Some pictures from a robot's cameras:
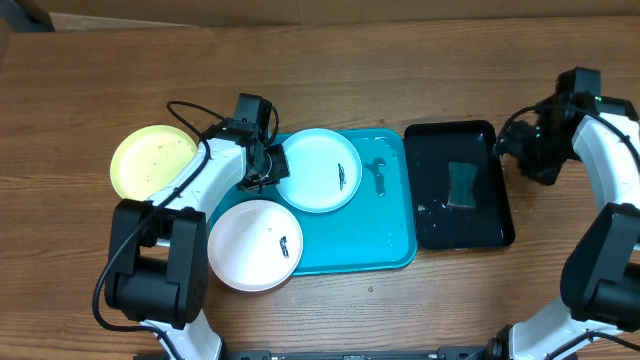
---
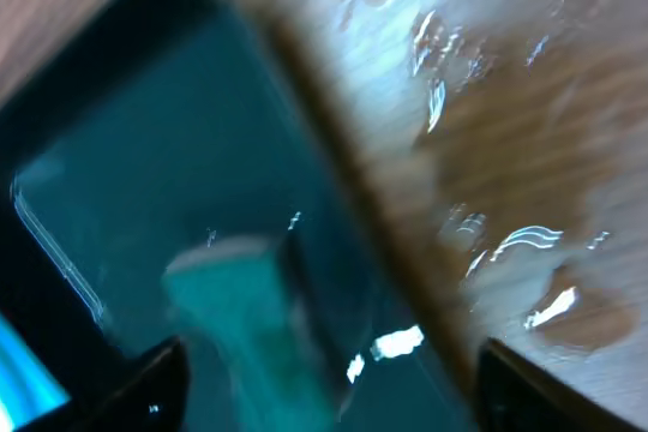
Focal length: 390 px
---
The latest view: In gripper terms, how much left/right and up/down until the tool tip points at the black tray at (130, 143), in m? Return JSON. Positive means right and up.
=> {"right_m": -0.091, "up_m": 0.027}
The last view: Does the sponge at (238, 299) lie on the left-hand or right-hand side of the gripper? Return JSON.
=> {"result": "left"}
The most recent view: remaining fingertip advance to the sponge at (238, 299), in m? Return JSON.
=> {"result_m": 0.060}
